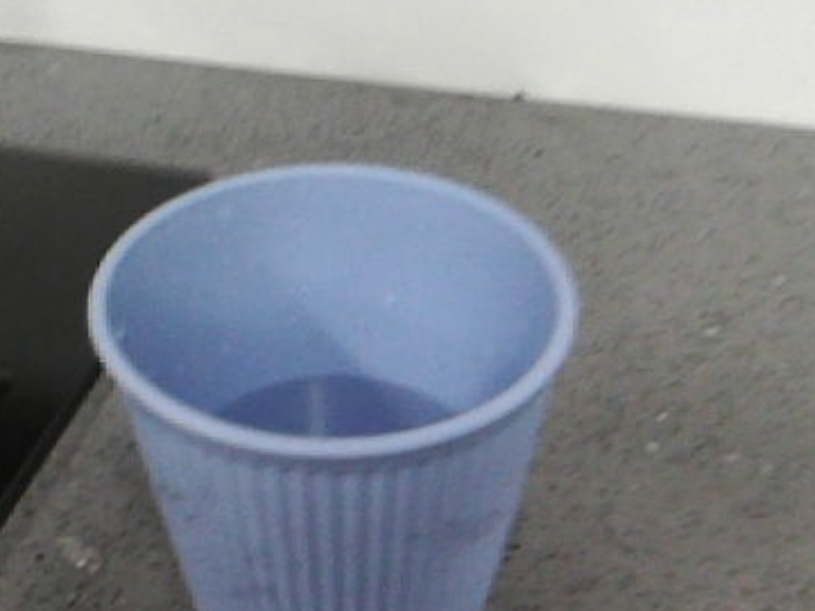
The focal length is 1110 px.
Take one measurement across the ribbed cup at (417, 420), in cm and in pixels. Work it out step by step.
True size ≈ 7.5 cm
Endpoints: (164, 518), (563, 364)
Size in the image = √((563 - 164)² + (518 - 364)²) = 428 px
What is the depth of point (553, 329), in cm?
18.6
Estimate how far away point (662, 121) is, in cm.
45.8
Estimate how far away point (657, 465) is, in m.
0.314
